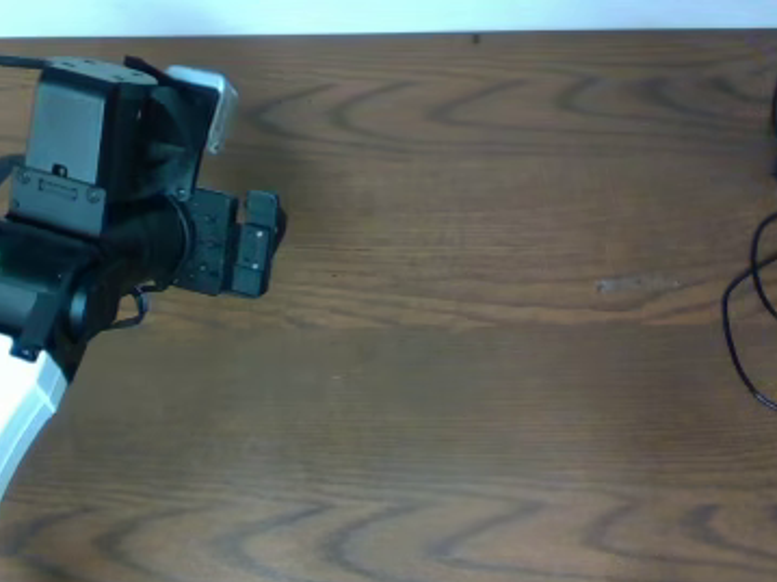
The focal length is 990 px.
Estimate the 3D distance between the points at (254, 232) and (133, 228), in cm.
9.4
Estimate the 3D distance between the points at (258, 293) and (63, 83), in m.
0.197
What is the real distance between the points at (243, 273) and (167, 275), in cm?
4.8
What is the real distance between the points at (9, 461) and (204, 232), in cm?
21.0
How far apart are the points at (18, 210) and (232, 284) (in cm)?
16.7
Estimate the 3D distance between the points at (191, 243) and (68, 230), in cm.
12.2
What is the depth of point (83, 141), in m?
0.481
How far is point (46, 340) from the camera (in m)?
0.445
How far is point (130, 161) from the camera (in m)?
0.511
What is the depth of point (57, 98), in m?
0.477
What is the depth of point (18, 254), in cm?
45.7
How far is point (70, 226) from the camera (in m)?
0.499
